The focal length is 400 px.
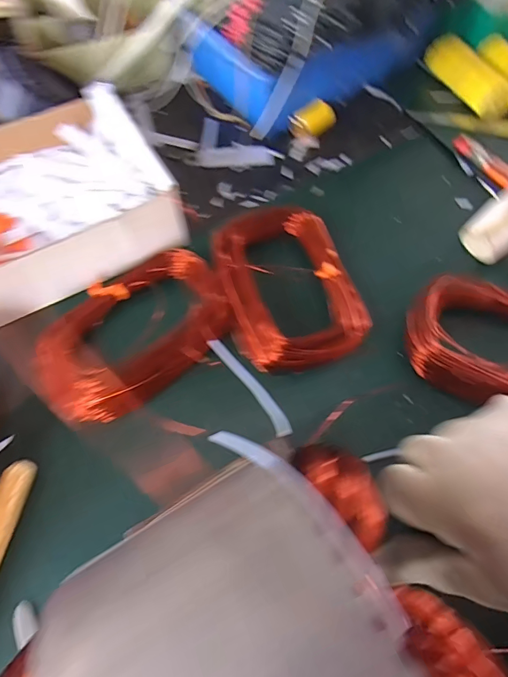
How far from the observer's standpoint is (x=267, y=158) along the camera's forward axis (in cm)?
50.7

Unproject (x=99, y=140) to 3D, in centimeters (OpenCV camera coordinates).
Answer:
(-17.2, -22.0, 44.7)

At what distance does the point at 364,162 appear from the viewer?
50.9cm

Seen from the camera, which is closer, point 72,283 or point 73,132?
point 72,283

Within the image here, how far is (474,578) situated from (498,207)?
348mm

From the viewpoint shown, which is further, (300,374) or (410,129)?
(410,129)

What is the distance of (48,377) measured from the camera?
35.3 centimetres

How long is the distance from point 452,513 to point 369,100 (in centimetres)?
55.9

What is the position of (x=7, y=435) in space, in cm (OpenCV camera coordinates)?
(-21.6, 8.5, 35.2)

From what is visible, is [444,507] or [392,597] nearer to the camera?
[392,597]

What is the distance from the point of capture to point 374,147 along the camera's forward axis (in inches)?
20.19

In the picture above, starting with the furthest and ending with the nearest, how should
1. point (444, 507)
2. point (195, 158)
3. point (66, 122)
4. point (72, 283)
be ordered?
point (195, 158), point (66, 122), point (72, 283), point (444, 507)

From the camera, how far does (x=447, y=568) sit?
185 millimetres

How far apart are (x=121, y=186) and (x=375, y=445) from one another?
371mm

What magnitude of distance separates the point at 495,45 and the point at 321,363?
0.496 metres

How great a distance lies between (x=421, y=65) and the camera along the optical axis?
566 millimetres

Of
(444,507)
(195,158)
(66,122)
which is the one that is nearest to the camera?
(444,507)

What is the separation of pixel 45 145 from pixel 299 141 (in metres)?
0.300

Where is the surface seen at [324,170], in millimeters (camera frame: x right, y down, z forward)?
(88, -210, 501)

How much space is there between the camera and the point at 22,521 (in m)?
0.319

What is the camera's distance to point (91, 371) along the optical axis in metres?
0.355

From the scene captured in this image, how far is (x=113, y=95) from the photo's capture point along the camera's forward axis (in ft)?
1.424

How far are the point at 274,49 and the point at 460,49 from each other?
0.273 meters
